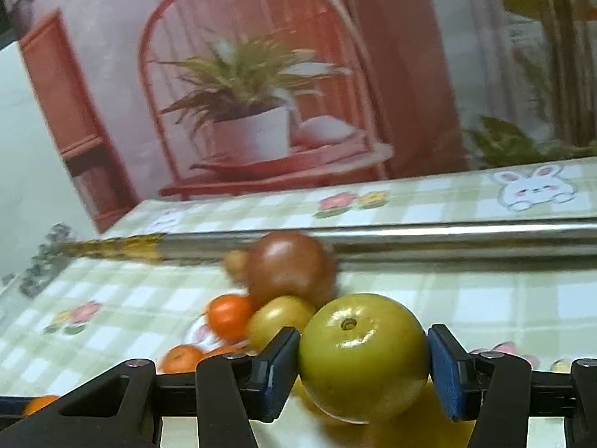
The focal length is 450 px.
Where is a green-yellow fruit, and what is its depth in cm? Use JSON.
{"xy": [362, 348], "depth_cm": 12.3}
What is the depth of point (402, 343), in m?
0.12
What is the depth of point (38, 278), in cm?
56.2
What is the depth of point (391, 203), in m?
0.43
